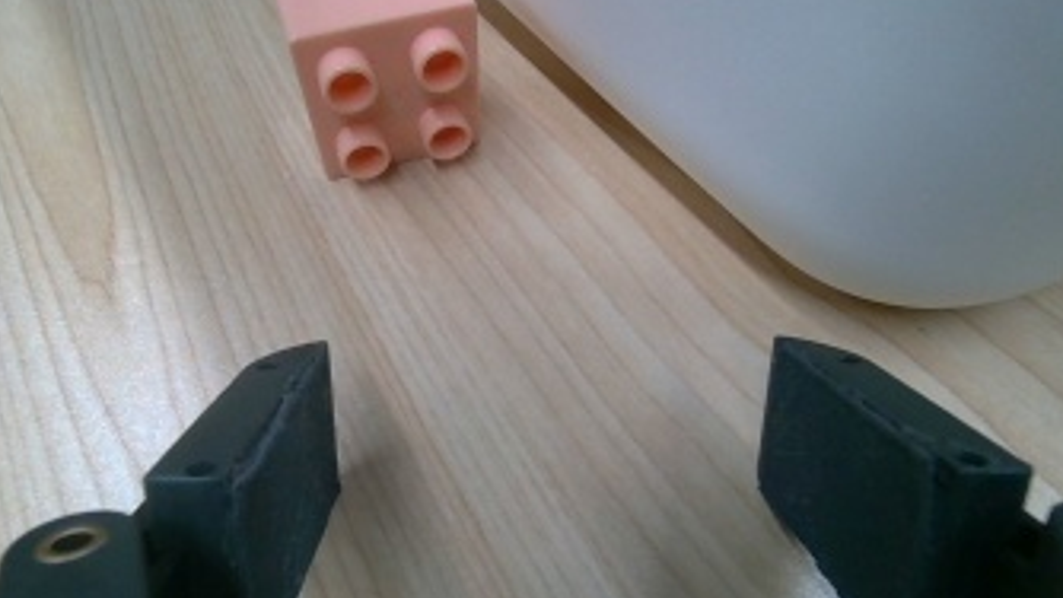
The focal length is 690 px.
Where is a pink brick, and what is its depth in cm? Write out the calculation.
Pixel: (377, 11)
Edges: (299, 81), (475, 39)
Apparent size = √((475 - 299)² + (81 - 39)²) = 181 px
Physical size ≈ 3.1 cm
Distance from the camera = focal length × physical size / apparent size = 690 × 3.1 / 181 = 11.8 cm
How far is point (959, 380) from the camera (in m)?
0.12
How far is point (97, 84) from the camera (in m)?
0.15
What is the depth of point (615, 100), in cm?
13.1
